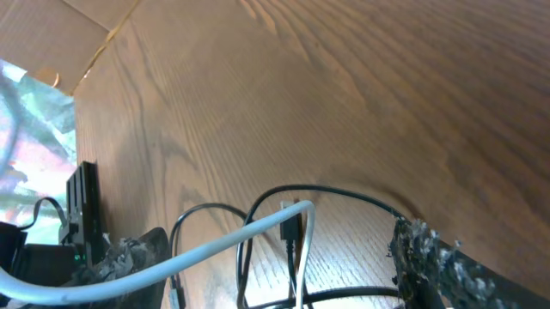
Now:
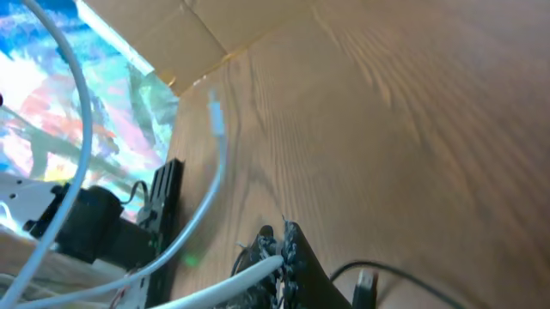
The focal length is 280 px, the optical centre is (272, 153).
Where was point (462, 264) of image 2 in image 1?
[365, 160]
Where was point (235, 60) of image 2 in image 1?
[119, 36]
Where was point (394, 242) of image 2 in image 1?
[306, 163]
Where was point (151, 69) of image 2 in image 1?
[23, 72]
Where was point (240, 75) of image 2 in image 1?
[128, 50]
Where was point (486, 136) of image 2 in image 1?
[363, 34]
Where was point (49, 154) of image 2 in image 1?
out of view
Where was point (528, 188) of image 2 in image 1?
[403, 70]
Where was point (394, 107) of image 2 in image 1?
[279, 34]
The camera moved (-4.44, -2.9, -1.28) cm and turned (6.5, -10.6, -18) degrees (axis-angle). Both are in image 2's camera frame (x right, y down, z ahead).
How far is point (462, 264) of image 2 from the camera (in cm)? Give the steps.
In image 1: (365, 160)
Lens distortion: small
Without the rotation = (365, 160) rotated by (-6.5, 10.6, 18) degrees = (415, 234)
Disparity in x = 415 - 462 = -47 px
Pixels from centre = 415 - 272 = 143 px
Depth = (focal length × move right - pixels from centre × move ahead) / disparity = (280 × (-4.44) - 143 × (-1.28)) / (-47) = (-1243.2 - (-183.04)) / (-47) = -1060.16 / (-47) = 22.6 cm
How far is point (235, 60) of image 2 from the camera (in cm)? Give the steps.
In image 1: (119, 36)
Lens distortion: small
Without the rotation = (119, 36) rotated by (-6.5, 10.6, 18) degrees = (218, 49)
Disparity in x = 218 - 235 = -17 px
Pixels from centre = 218 - 272 = -54 px
Depth = (focal length × move right - pixels from centre × move ahead) / disparity = (280 × (-4.44) - (-54) × (-1.28)) / (-17) = (-1243.2 - 69.12) / (-17) = -1312.32 / (-17) = 77.2 cm
